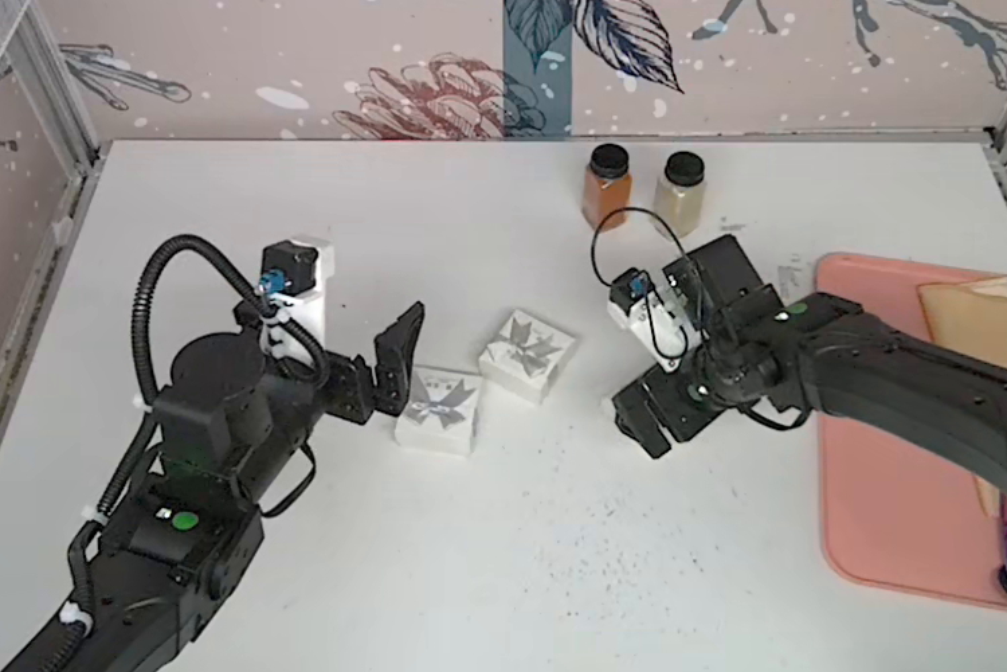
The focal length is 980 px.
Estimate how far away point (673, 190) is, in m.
1.072
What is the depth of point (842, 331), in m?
0.677
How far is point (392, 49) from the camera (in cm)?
117.5
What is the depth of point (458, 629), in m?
0.850
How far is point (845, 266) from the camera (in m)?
1.105
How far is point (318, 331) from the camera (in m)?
0.689
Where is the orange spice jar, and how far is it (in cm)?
(607, 178), 108.1 cm
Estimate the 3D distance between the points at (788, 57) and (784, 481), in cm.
52.6
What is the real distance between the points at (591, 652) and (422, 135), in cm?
66.4
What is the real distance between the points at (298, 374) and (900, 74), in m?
0.870
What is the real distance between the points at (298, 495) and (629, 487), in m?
0.354
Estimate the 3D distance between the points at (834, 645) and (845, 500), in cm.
12.8
